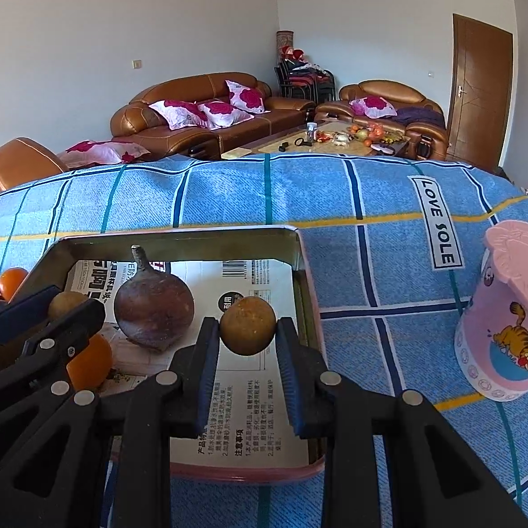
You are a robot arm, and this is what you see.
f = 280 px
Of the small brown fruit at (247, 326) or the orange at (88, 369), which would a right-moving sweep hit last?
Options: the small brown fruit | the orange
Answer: the small brown fruit
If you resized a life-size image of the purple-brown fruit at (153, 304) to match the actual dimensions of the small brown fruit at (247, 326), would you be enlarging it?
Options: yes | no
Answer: no
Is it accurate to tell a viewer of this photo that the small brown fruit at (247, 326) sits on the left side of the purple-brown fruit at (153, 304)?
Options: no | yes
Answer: no
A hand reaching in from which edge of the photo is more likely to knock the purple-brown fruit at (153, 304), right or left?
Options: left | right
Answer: left
